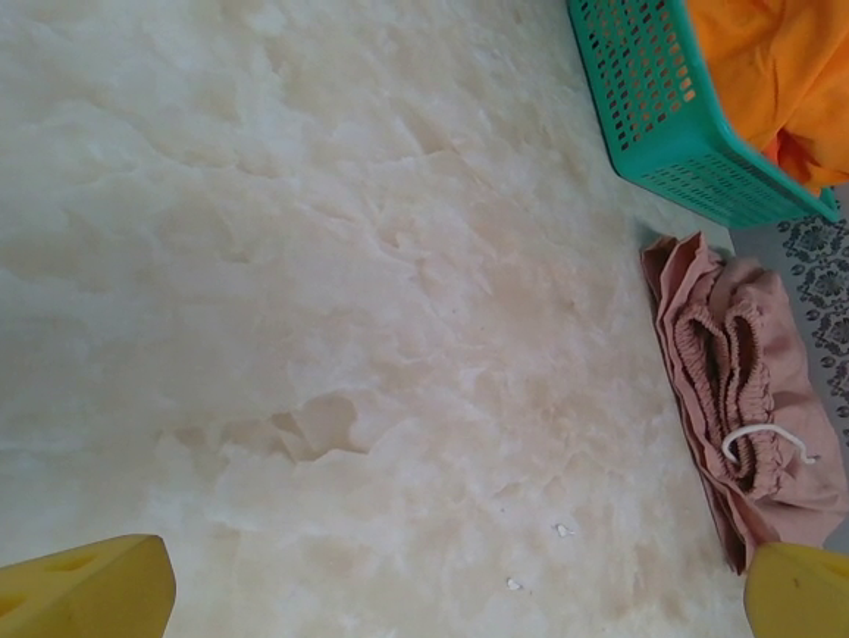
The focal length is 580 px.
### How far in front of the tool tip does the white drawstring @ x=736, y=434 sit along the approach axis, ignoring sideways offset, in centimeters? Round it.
31cm

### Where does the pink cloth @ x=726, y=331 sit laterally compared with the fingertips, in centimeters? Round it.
22cm to the right

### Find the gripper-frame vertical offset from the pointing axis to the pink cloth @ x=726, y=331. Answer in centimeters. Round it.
12cm down

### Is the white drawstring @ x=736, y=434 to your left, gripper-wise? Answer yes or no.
no

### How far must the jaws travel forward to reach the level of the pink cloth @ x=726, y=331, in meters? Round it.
0.37m

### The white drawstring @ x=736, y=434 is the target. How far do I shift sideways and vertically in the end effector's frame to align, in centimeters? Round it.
22cm to the right / 18cm down

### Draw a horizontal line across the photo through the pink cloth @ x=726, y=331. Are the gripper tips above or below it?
below

